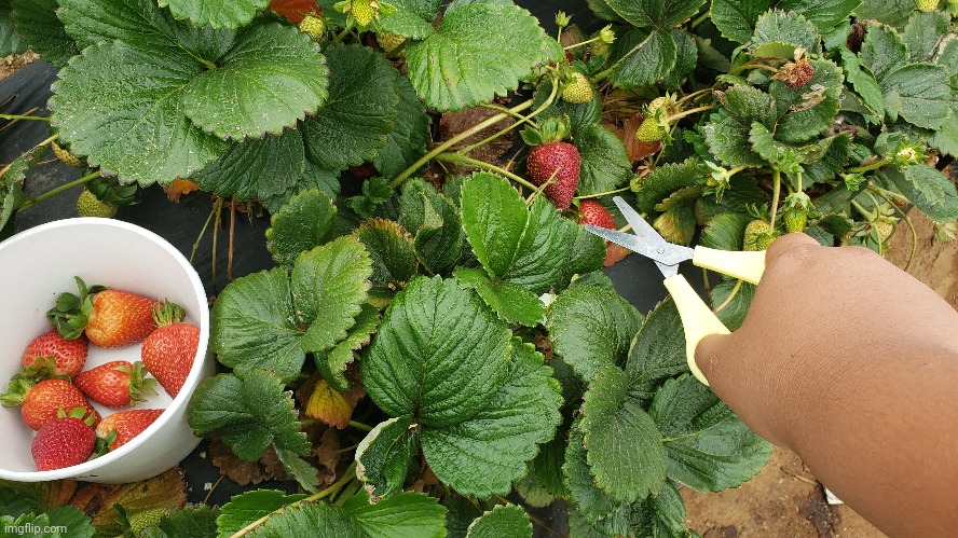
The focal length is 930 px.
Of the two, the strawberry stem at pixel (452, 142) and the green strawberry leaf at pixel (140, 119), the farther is the strawberry stem.
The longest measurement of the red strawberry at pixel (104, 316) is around 59 mm.
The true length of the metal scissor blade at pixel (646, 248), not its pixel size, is 57 mm.
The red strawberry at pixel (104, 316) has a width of 32 mm.
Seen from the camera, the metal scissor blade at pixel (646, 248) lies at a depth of 487 mm.
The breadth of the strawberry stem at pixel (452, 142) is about 4 mm.
